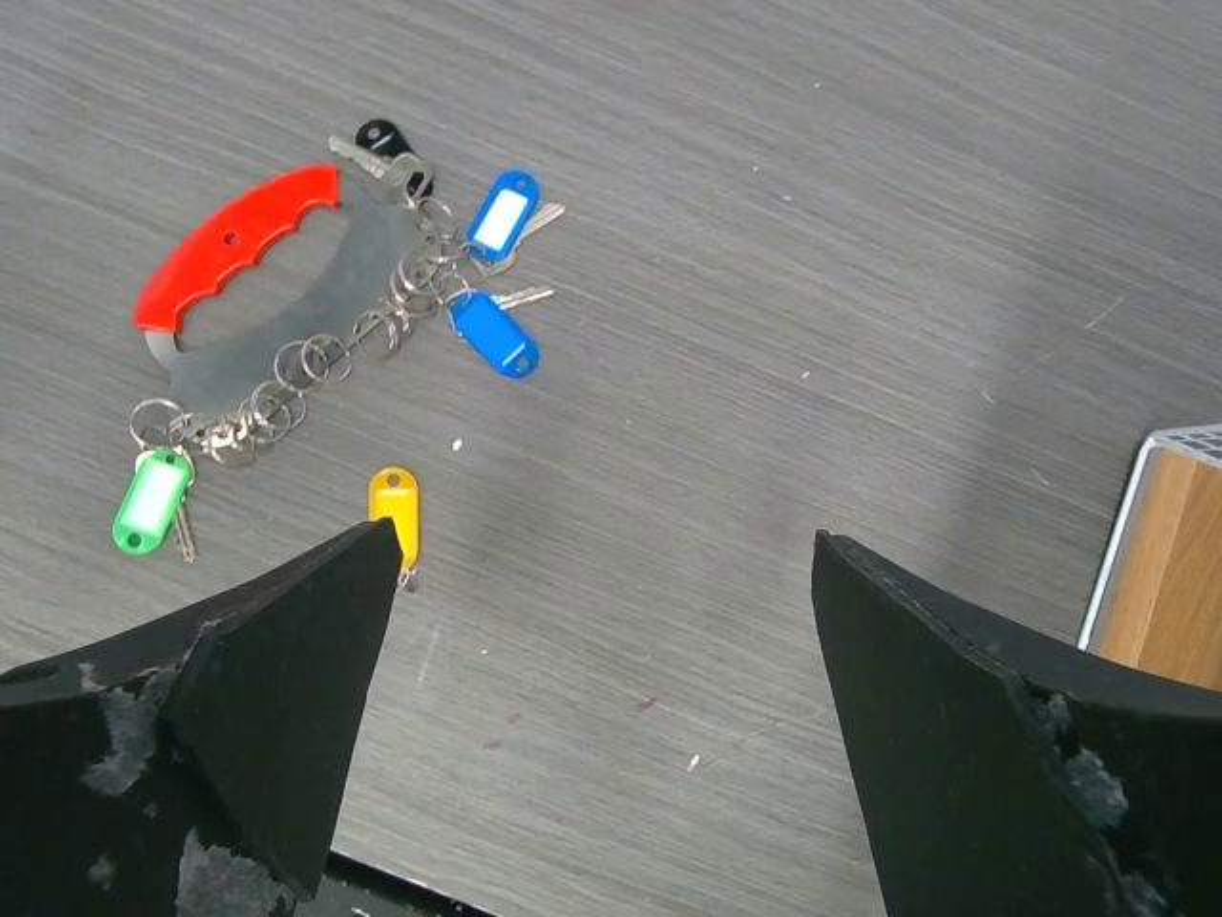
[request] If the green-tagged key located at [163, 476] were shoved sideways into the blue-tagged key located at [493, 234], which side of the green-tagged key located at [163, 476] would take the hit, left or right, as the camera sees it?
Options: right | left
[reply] right
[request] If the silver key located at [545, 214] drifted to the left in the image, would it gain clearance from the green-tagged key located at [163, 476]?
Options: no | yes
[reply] no
